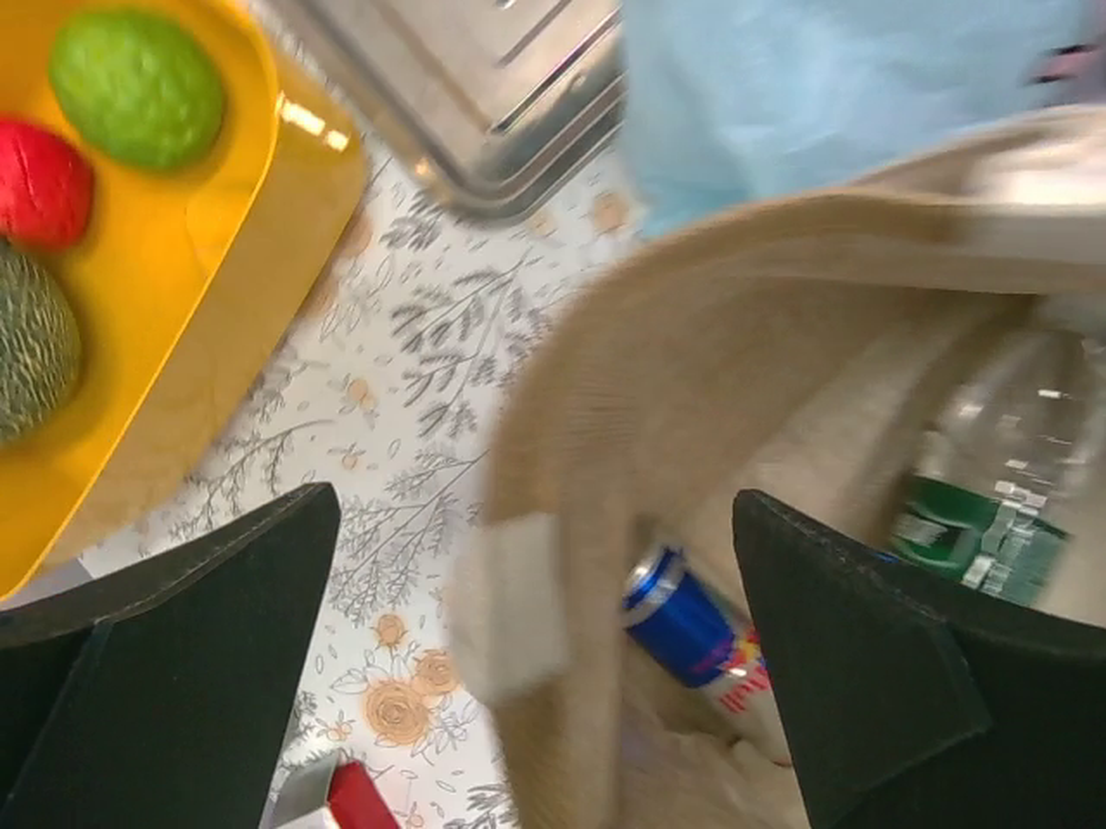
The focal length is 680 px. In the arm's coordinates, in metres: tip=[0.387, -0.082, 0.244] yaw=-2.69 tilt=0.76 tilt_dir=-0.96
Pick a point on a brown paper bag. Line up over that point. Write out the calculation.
Brown paper bag: at (778, 346)
Going straight down, the gripper lands at: (539, 493)
Offset right in the image ≈ 0.085 m
Offset up in the image ≈ 0.032 m
Image right, in the arm's axes = (cos(yaw), sin(yaw)) = (cos(-2.69), sin(-2.69)) = (-0.900, -0.436)
Image up, in the arm's axes = (-sin(yaw), cos(yaw)) = (0.436, -0.900)
Move = offset right × image right + offset up × image up = 0.085 × (-0.900, -0.436) + 0.032 × (0.436, -0.900) = (-0.063, -0.066) m
Goal = tip + move = (0.387, -0.082) + (-0.063, -0.066) = (0.324, -0.148) m
Distance to move = √((-0.063)² + (-0.066)²) = 0.091 m
Lined up before moving (within 0.02 m)? 0.091 ≥ 0.02, so no
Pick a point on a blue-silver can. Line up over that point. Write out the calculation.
Blue-silver can: at (700, 643)
Going straight down, the gripper lands at: (539, 493)
Offset right in the image ≈ 0.052 m
Offset up in the image ≈ -0.105 m
Image right, in the arm's axes = (cos(yaw), sin(yaw)) = (cos(-2.69), sin(-2.69)) = (-0.900, -0.436)
Image up, in the arm's axes = (-sin(yaw), cos(yaw)) = (0.436, -0.900)
Move = offset right × image right + offset up × image up = 0.052 × (-0.900, -0.436) + (-0.105) × (0.436, -0.900) = (-0.093, 0.072) m
Goal = tip + move = (0.387, -0.082) + (-0.093, 0.072) = (0.294, -0.010) m
Distance to move = √((-0.093)² + 0.072²) = 0.118 m
Lined up before moving (within 0.02 m)? 0.118 ≥ 0.02, so no
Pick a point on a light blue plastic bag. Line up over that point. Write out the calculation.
Light blue plastic bag: at (762, 99)
Going straight down, the gripper lands at: (539, 493)
Offset right in the image ≈ 0.061 m
Offset up in the image ≈ 0.116 m
Image right, in the arm's axes = (cos(yaw), sin(yaw)) = (cos(-2.69), sin(-2.69)) = (-0.900, -0.436)
Image up, in the arm's axes = (-sin(yaw), cos(yaw)) = (0.436, -0.900)
Move = offset right × image right + offset up × image up = 0.061 × (-0.900, -0.436) + 0.116 × (0.436, -0.900) = (-0.004, -0.131) m
Goal = tip + move = (0.387, -0.082) + (-0.004, -0.131) = (0.383, -0.213) m
Distance to move = √((-0.004)² + (-0.131)²) = 0.131 m
Lined up before moving (within 0.02 m)? 0.131 ≥ 0.02, so no
